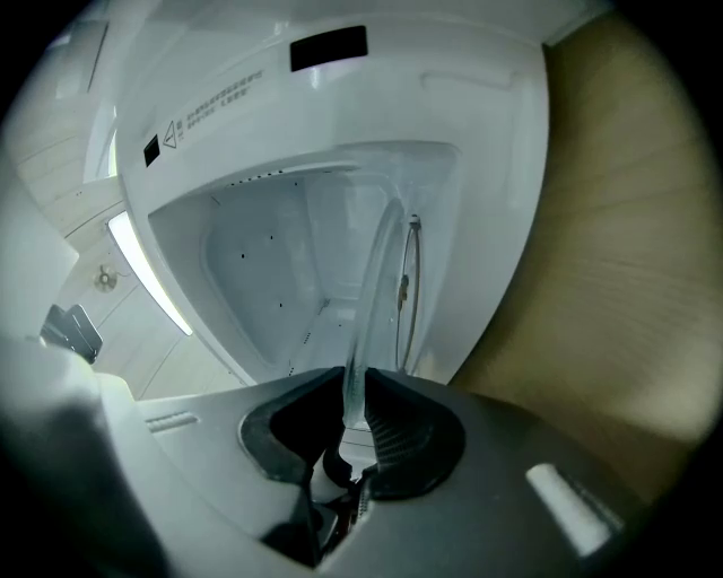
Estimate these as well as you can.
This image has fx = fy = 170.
real distance the spot at pixel (208, 278) to the spot at pixel (319, 206) ... 0.251 m.
farther target (the spot at pixel (208, 278), the spot at pixel (318, 230)) ... The spot at pixel (318, 230).
the spot at pixel (320, 259) distance to camera ... 0.396 m.
range the spot at pixel (320, 259) to the spot at pixel (355, 187) ... 0.178 m.
foreground pick, the spot at pixel (319, 206) vs the spot at pixel (218, 318) ... The spot at pixel (218, 318).
how much farther the spot at pixel (355, 187) is than the spot at pixel (216, 256) ... 0.140 m.
